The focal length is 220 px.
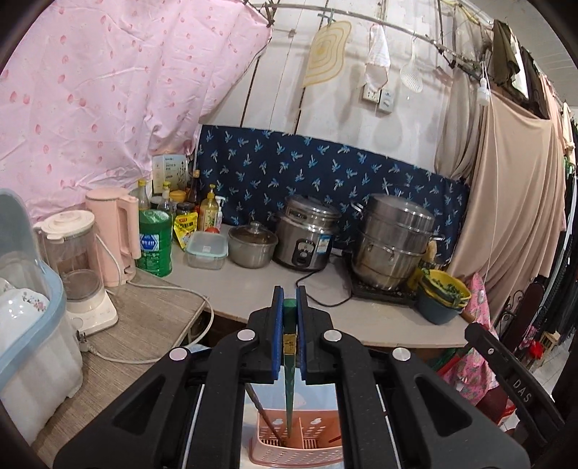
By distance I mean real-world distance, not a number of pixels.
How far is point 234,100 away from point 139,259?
3.017 ft

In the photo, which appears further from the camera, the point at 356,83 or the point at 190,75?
the point at 356,83

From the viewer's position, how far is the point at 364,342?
0.548 meters

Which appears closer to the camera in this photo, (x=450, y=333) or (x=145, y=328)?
(x=145, y=328)

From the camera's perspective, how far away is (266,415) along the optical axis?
8.90 inches

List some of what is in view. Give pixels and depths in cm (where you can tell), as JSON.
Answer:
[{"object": "counter", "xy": [253, 289], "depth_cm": 68.1}, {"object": "pink utensil basket", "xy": [299, 443]}]

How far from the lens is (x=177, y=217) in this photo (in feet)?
2.601

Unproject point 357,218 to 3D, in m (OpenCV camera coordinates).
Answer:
(0.328, -0.078, 1.051)

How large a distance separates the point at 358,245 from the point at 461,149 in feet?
2.700

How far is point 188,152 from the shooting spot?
0.986m

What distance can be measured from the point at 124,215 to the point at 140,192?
357mm

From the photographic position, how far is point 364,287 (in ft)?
2.486

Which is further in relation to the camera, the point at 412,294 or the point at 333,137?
the point at 333,137

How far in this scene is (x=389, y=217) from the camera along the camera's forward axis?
0.682 metres

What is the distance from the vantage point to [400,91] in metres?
0.920

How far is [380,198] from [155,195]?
2.959 ft

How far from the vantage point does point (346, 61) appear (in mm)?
894

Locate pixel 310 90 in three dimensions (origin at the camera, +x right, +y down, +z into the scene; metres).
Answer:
(0.107, -0.740, 0.966)
